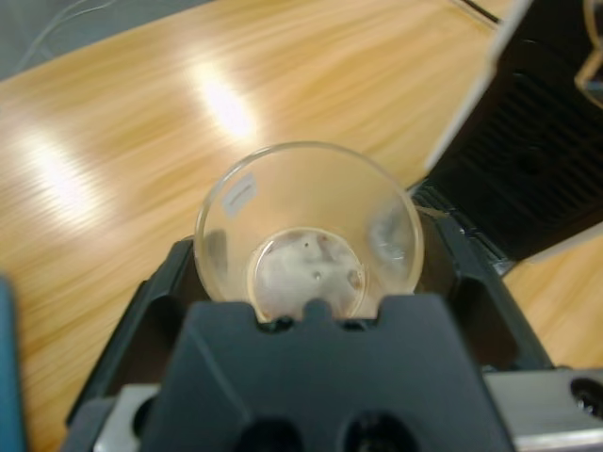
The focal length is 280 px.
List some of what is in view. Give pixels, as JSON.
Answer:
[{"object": "glass", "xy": [311, 180]}]

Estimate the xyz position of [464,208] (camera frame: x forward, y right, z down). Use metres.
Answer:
(0.193, 0.108, -0.025)

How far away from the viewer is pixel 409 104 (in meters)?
0.27

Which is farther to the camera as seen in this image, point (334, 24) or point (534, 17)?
point (334, 24)

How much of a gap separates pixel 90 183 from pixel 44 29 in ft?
6.80

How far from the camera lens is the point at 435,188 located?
0.659ft

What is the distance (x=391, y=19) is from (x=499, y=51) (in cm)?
26.6

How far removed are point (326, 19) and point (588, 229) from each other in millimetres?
327

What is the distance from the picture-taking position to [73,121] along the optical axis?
0.24 meters

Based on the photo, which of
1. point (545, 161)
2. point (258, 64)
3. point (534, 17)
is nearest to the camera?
point (534, 17)

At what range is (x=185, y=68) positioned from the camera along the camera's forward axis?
0.27 metres

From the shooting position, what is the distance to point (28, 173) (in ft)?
0.70

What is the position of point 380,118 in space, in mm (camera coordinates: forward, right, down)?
(260, 67, -117)

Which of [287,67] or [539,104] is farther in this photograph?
[287,67]

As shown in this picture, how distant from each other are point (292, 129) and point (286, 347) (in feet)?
0.76

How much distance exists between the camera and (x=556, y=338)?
0.19 metres

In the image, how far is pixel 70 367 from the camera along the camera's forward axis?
16.5cm

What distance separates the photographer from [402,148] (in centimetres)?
24.8
